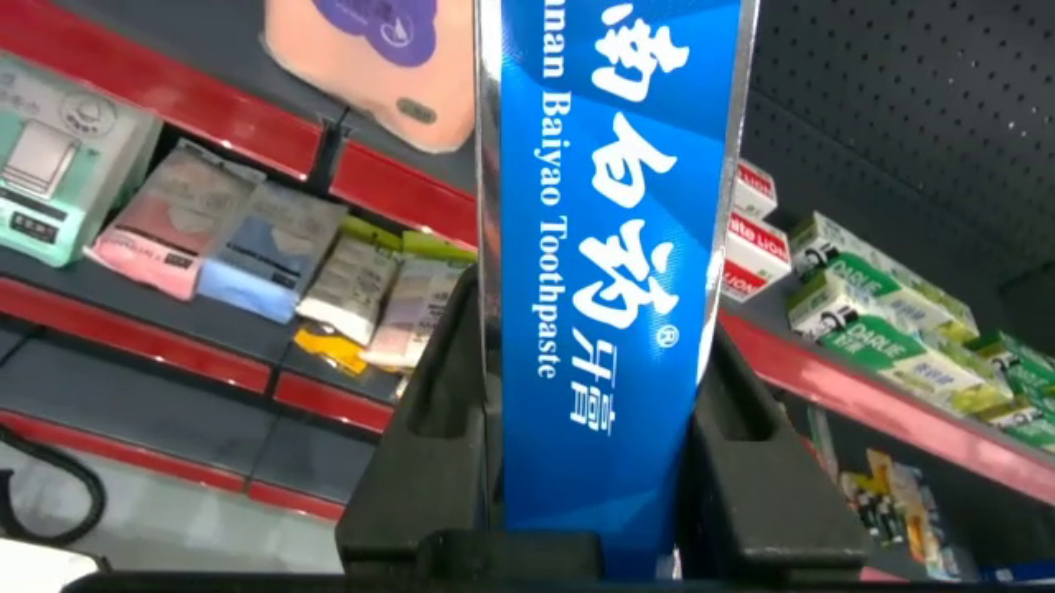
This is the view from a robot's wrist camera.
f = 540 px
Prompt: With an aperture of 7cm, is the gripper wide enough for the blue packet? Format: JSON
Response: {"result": false}

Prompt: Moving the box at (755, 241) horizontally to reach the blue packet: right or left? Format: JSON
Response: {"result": "left"}

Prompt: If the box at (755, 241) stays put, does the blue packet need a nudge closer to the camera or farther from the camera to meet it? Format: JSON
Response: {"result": "closer"}

